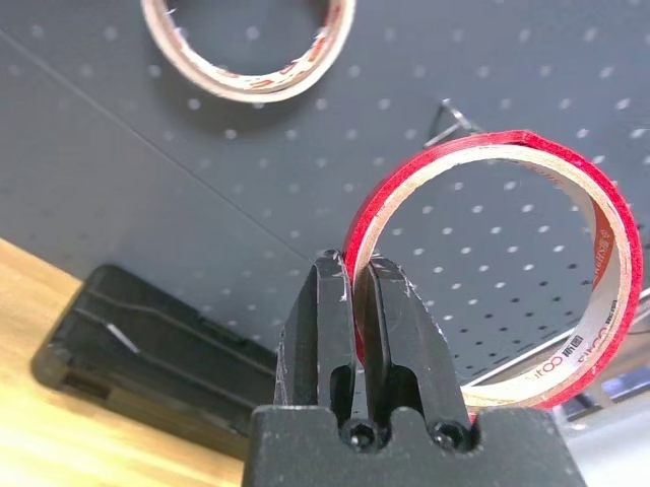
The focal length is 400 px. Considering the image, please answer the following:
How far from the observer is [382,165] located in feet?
0.817

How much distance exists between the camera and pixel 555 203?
27.2cm

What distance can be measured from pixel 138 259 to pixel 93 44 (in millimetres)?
135

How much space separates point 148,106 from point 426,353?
20.3 cm

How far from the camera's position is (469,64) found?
219 mm

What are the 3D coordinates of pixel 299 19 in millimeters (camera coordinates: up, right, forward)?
(108, -9, 197)

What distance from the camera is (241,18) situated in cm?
19.4

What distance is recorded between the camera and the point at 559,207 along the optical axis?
273 mm

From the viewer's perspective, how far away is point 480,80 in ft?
0.735

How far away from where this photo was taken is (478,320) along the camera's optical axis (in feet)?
1.083

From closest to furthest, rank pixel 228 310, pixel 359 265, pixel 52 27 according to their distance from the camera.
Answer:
1. pixel 359 265
2. pixel 52 27
3. pixel 228 310

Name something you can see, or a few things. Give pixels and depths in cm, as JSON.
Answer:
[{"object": "bare hook", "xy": [452, 119], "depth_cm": 23.6}]

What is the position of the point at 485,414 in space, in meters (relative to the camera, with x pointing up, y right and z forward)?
(-0.027, 0.026, 0.063)

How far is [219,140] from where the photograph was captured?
0.233m

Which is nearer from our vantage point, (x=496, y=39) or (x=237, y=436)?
(x=496, y=39)

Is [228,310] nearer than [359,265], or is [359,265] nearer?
[359,265]

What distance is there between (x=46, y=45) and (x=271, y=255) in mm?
169

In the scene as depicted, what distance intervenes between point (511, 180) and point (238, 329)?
22.5cm
